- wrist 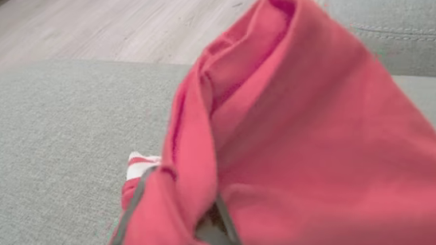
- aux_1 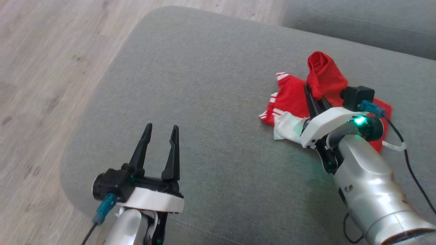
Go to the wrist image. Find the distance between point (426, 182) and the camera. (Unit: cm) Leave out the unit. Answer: 12.7
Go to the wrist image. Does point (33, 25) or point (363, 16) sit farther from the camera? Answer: point (33, 25)
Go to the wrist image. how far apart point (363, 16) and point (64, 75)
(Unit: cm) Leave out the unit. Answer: 31.4
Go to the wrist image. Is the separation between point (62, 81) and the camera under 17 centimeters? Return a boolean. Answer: false
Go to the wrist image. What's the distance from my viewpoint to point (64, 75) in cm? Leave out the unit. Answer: 40.3
